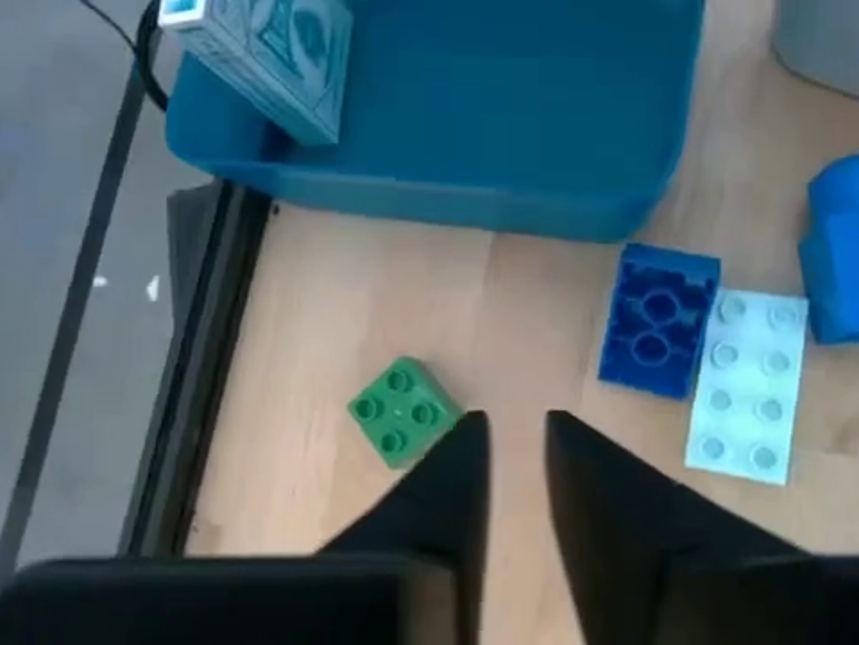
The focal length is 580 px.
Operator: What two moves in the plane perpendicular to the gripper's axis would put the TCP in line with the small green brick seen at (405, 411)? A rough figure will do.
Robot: The sideways and vertical offset from the gripper's axis to the small green brick seen at (405, 411) is 3 cm to the left and 5 cm down.
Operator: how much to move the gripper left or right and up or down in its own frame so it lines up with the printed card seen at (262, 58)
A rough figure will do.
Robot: In the tool frame, pointing the fingers straight at the printed card seen at (262, 58) calls for a shift of 8 cm to the left and 8 cm up.
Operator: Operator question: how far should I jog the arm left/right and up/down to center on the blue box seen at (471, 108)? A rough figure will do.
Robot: You'd go 0 cm to the left and 6 cm up.
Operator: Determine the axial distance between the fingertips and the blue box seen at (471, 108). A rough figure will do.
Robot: Estimated 18 cm.
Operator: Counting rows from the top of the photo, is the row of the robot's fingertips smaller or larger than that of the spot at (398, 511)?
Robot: The row number is smaller for the robot's fingertips.
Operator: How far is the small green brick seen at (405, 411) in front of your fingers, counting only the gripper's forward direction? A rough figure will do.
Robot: About 10 cm along the axis.
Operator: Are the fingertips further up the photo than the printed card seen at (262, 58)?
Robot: No.
